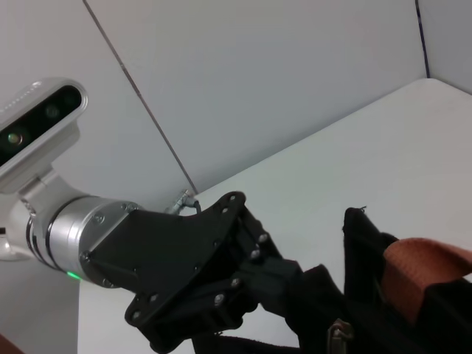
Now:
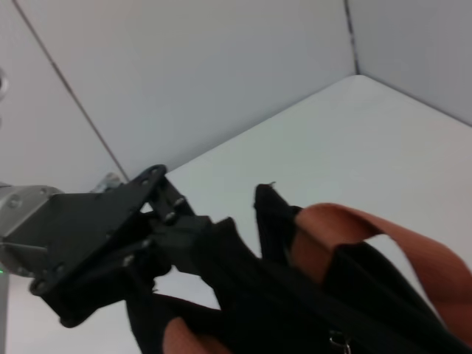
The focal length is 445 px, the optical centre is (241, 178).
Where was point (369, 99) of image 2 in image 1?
[441, 104]
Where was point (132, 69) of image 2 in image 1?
[198, 75]
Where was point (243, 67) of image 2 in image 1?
[307, 71]
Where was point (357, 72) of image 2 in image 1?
[427, 75]
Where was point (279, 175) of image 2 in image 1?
[343, 183]
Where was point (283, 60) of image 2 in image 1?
[349, 63]
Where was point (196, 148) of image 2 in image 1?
[257, 152]
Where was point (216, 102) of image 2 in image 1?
[279, 106]
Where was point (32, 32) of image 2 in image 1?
[105, 40]
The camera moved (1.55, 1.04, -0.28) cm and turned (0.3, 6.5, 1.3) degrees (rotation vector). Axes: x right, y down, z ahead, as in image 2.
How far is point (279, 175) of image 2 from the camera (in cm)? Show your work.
In image 1: (343, 183)
Lens distortion: small
Corrected for the turn = (343, 183) rotated by (-0.3, -6.5, -1.3) degrees = (291, 184)
Parallax in x = 291 - 279 = 12 px
Pixels from centre = 291 - 241 = 50 px
Depth = (focal length × move right - pixels from centre × move ahead) / parallax = (445 × 1.55 - 50 × (-0.28)) / 12 = (689.75 - (-14)) / 12 = 703.75 / 12 = 58.6 cm
